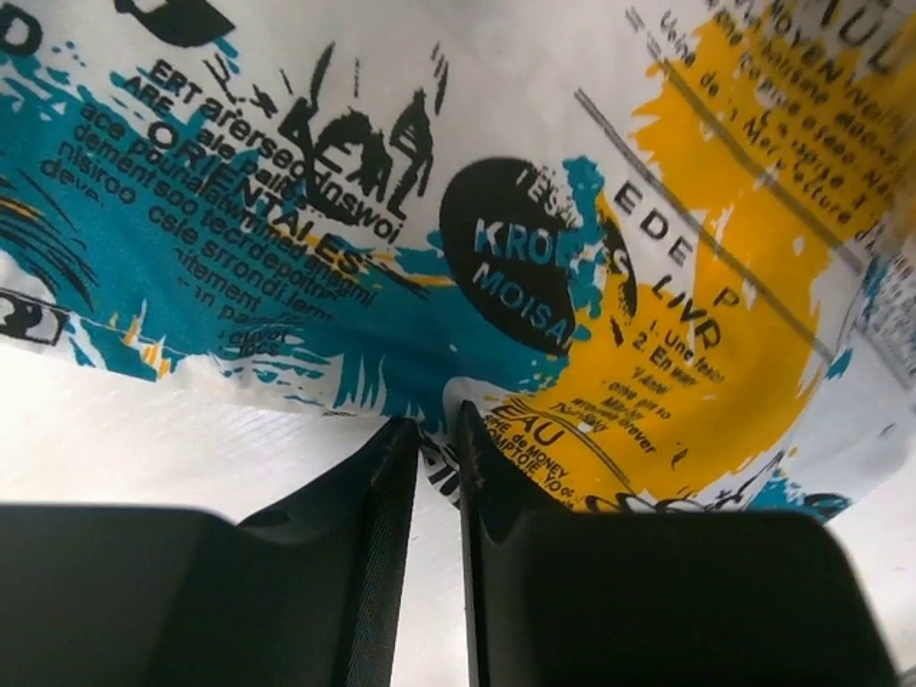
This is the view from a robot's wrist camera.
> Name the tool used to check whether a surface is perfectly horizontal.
A spirit level.
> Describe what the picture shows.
Two dark gripper fingers are at the edge of a white, teal and yellow fabric printed with black lettering, which lies on a white surface.
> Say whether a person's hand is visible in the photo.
No, none is visible.
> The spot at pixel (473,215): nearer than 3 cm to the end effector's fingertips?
No
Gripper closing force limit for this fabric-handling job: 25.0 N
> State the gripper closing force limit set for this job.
The gripper closing force limit is 25.0 N.
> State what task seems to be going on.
The gripper seems to be grasping the edge of a piece of printed fabric, perhaps to move or fold it.
